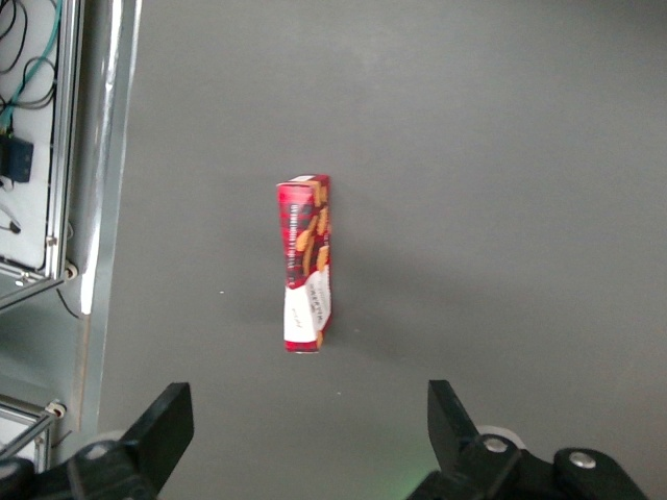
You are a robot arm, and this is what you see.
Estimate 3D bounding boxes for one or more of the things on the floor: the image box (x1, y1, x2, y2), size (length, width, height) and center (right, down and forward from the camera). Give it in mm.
- red snack box: [277, 174, 331, 352]; [212, 49, 110]; [-31, 10, 526] mm

